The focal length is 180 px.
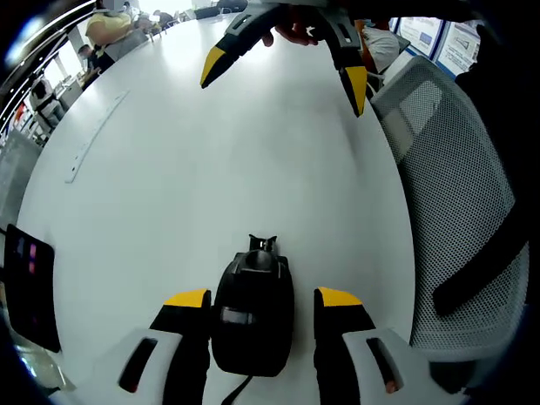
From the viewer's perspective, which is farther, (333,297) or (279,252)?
(279,252)

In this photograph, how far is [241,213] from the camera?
0.637 feet

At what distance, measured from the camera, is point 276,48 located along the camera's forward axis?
392 mm

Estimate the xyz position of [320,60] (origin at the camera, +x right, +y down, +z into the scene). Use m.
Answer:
(0.132, -0.370, 0.361)

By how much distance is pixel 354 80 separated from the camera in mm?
127

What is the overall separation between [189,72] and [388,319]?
0.588 meters

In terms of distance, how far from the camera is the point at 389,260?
0.175 metres

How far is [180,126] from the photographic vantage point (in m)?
0.249

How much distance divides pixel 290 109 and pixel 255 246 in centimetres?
21.5

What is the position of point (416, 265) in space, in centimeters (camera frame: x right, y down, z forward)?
(20.5, 8.6, 18.6)

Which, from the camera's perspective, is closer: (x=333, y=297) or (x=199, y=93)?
(x=333, y=297)

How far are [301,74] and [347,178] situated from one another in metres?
0.264

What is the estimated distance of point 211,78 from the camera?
0.527 ft

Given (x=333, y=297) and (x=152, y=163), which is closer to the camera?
(x=333, y=297)

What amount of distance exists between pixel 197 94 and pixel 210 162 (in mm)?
179

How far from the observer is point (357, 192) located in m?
0.207

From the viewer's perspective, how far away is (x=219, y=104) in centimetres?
26.9

